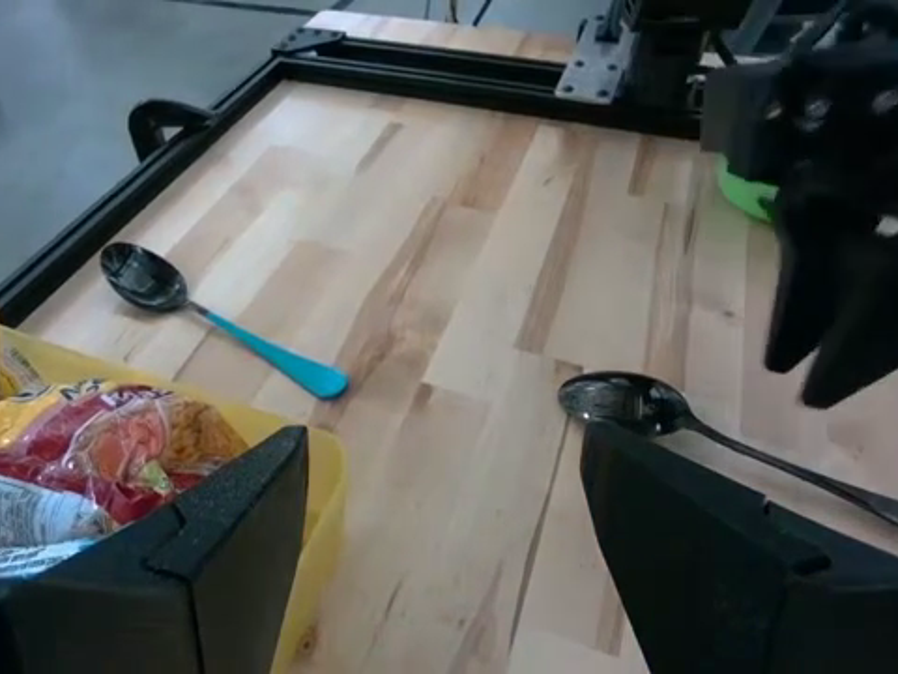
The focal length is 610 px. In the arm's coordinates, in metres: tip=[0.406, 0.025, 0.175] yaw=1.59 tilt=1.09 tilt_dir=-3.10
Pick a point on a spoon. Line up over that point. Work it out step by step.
Spoon: pixel (146, 279)
Where the gripper would land: below the picture
Offset right in the picture ≈ -0.181 m
Offset up in the picture ≈ 0.246 m
Picture right, in the arm's axes = (cos(yaw), sin(yaw)) = (cos(1.59), sin(1.59)) = (-0.019, 1.000)
Picture up, in the arm's axes = (-sin(yaw), cos(yaw)) = (-1.000, -0.019)
Move = offset right × picture right + offset up × picture up = -0.181 × (-0.019, 1.000) + 0.246 × (-1.000, -0.019) = (-0.243, -0.186) m
Target = tip + move = (0.406, 0.025) + (-0.243, -0.186) = (0.163, -0.161) m
Length of the move = √((-0.243)² + (-0.186)²) = 0.306 m
Lined up before moving (within 0.02 m)? 0.306 ≥ 0.02, so no
